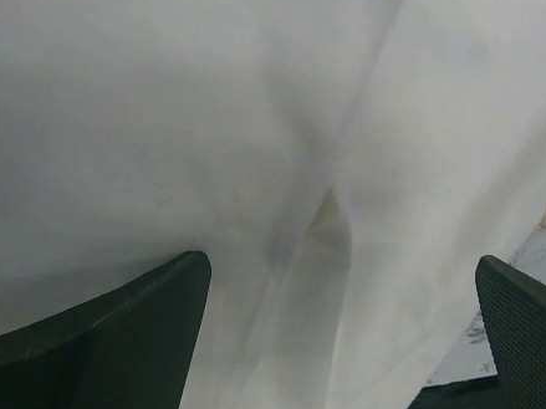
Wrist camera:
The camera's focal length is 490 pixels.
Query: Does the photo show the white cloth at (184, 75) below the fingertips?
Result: no
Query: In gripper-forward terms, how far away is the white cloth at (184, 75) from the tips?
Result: 2.2cm
